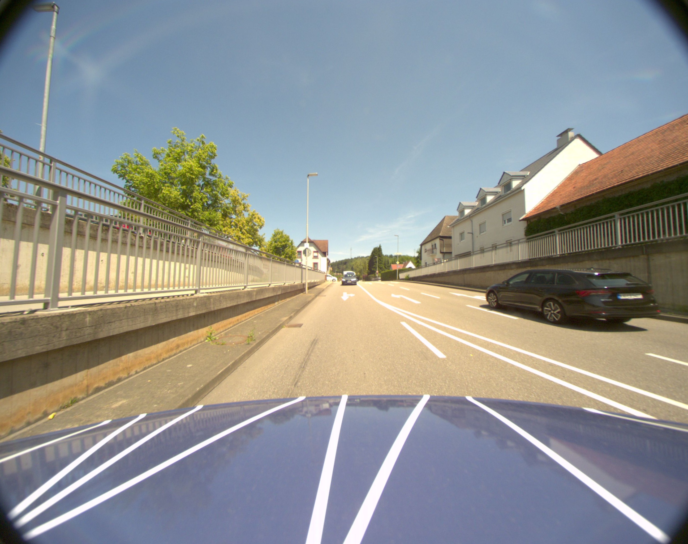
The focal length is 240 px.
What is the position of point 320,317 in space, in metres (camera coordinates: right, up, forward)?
(-0.93, -1.60, 8.97)

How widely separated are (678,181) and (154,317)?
2139 centimetres

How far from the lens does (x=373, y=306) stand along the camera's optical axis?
37.6 ft

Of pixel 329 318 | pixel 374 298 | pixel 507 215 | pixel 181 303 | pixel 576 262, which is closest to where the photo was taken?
pixel 181 303

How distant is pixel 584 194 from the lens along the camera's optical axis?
16.6 metres

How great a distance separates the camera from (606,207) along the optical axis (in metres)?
14.9

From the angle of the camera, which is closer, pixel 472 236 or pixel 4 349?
pixel 4 349

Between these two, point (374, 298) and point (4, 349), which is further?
point (374, 298)

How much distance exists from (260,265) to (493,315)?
8.36m

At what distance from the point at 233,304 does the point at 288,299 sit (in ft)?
20.7

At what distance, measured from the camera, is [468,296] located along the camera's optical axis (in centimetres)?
1403

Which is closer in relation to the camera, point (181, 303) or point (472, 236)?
point (181, 303)

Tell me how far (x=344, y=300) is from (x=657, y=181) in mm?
17815

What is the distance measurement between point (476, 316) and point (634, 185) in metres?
14.3

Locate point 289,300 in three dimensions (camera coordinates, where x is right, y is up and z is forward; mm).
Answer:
(-2934, -1353, 12822)

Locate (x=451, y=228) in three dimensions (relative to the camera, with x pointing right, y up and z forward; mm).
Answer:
(17619, 7781, 40265)

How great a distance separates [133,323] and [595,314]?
8.59 m

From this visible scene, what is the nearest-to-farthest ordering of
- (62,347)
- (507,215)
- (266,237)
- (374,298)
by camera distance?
(62,347)
(374,298)
(507,215)
(266,237)

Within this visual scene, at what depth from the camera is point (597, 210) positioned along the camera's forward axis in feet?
50.6

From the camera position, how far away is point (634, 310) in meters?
4.68

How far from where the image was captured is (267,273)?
9390 millimetres

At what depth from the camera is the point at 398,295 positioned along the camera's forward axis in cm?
1584

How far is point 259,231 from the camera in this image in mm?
27155
